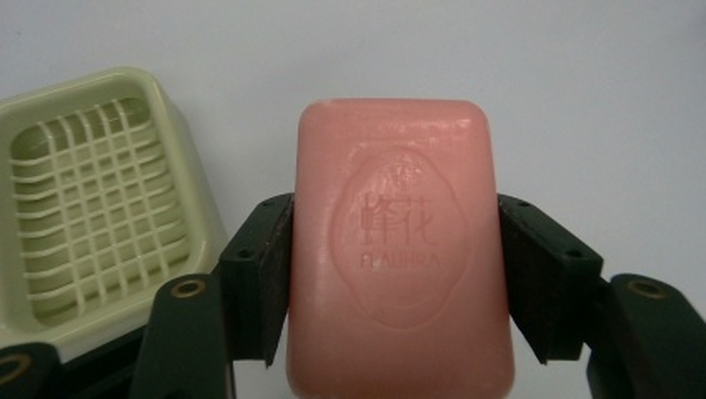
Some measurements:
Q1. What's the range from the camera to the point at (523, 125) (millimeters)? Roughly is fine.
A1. 215 mm

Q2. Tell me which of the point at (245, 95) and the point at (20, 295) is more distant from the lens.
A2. the point at (245, 95)

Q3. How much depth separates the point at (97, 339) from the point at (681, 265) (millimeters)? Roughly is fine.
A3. 48 mm

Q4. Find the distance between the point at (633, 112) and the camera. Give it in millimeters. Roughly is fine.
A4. 222 mm

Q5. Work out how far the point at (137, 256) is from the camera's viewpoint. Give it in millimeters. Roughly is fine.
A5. 158 mm

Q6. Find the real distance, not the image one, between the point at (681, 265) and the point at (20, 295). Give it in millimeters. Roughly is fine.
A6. 304 mm

